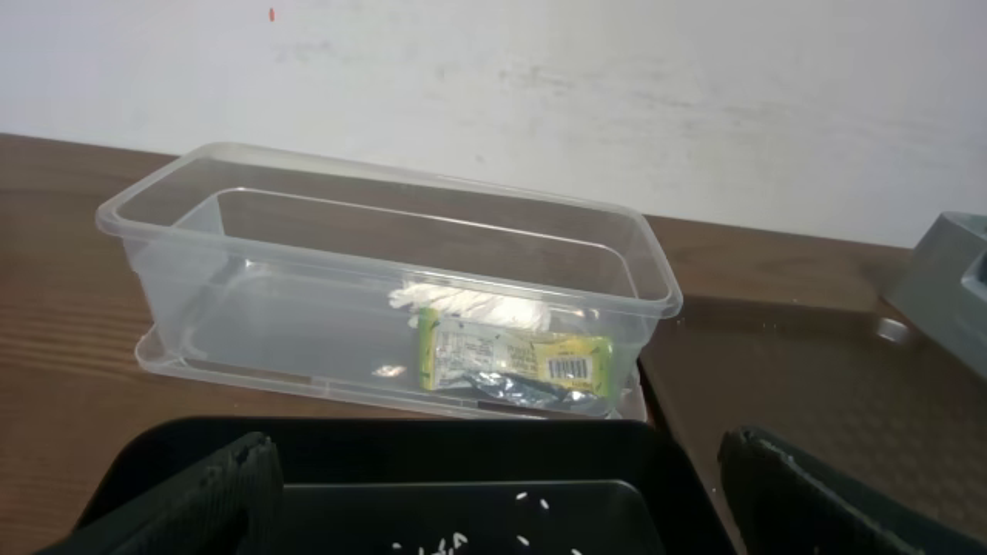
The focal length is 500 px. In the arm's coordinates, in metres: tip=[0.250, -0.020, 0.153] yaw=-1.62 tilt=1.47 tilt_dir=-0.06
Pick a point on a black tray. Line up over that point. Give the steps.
Black tray: pixel (463, 454)
Spot straight below the gripper: below the picture
Offset right in the picture: about 0.008 m
Offset up in the picture: about 0.117 m
Picture right, in the arm's axes = (cos(yaw), sin(yaw)) = (cos(-1.62), sin(-1.62)) = (-0.049, -0.999)
Picture up, in the arm's axes = (-sin(yaw), cos(yaw)) = (0.999, -0.049)
Move = offset right * picture right + offset up * picture up = 0.008 * (-0.049, -0.999) + 0.117 * (0.999, -0.049) = (0.116, -0.014) m
New position = tip + move = (0.250, -0.020) + (0.116, -0.014) = (0.366, -0.034) m
Distance to move = sqrt(0.116^2 + (-0.014)^2) = 0.117 m
Lined up before moving (within 0.02 m)? 0.117 >= 0.02, so no
